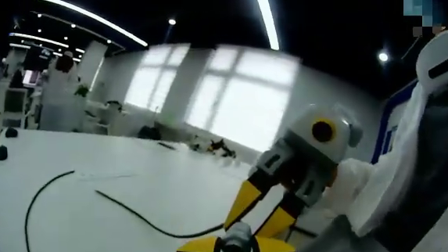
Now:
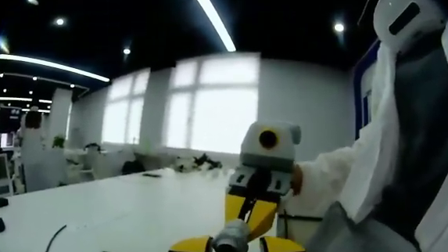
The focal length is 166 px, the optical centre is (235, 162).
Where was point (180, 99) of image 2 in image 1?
[212, 81]
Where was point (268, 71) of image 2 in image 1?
[305, 79]
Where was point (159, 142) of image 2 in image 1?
[181, 117]
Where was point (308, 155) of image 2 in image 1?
hidden
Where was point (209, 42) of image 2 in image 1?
[256, 35]
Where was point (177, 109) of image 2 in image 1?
[206, 90]
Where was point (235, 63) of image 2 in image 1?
[275, 61]
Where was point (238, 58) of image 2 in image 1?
[278, 58]
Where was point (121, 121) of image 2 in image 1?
[149, 87]
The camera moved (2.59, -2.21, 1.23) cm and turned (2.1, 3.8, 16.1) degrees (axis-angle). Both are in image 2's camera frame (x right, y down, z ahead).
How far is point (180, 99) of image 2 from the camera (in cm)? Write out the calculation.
Same point in image 1: (212, 81)
Lens distortion: too large to triangulate
Depth by eye ≈ 255.5 cm
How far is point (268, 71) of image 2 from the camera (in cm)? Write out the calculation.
Same point in image 1: (305, 79)
Lens distortion: too large to triangulate
Depth by eye ≈ 223.4 cm
